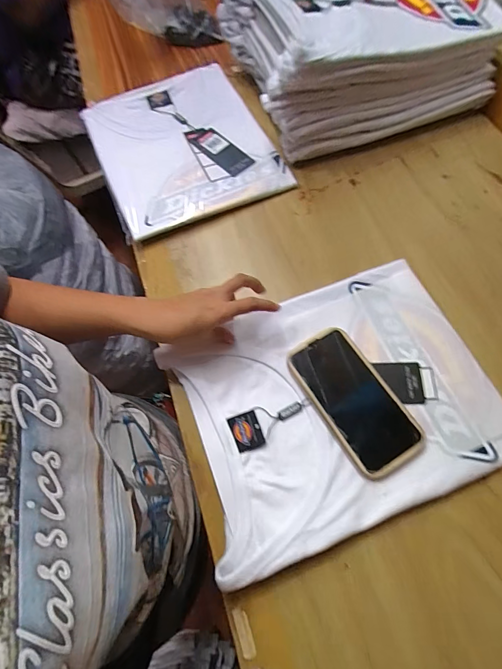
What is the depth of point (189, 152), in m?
0.566
